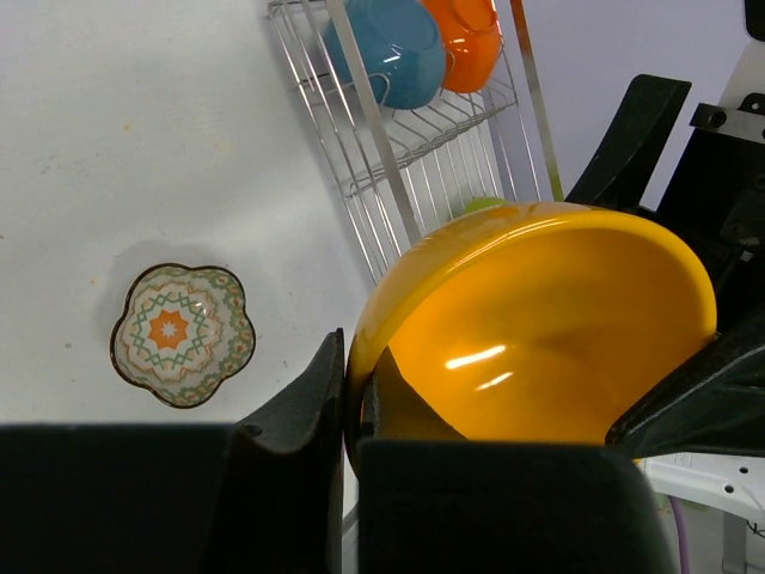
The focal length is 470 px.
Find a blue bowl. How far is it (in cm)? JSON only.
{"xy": [397, 32], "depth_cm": 38.5}
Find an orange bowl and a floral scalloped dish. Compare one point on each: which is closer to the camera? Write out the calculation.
Orange bowl: at (469, 24), depth ≈ 45.6 cm
Floral scalloped dish: at (184, 334), depth ≈ 34.3 cm
Compare the depths: 34.3 < 45.6
Answer: floral scalloped dish
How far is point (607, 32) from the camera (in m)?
0.587
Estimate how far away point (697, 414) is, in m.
0.134
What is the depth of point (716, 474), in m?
0.429
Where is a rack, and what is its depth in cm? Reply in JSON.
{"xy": [423, 178], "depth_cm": 56.2}
